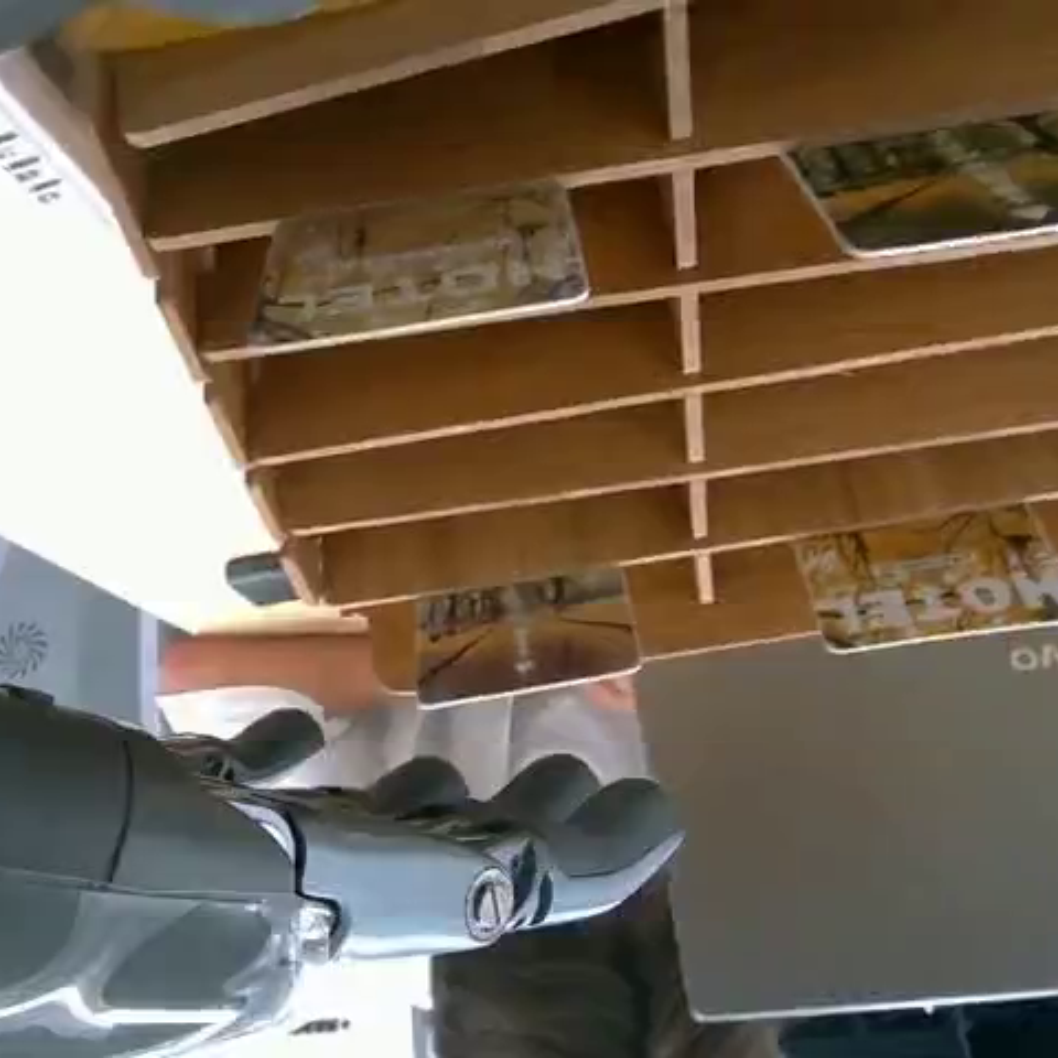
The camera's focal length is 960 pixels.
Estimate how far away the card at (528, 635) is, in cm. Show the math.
True size ≈ 5.4 cm
Endpoints: (417, 654), (630, 618)
Size in pixels = √((630 - 417)² + (654 - 618)²) = 216 px
Distance = focal length · true size / size in pixels = 960 · 5.4 / 216 = 24.0 cm
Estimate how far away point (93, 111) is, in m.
0.16
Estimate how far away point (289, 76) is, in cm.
16.0
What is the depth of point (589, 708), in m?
0.73
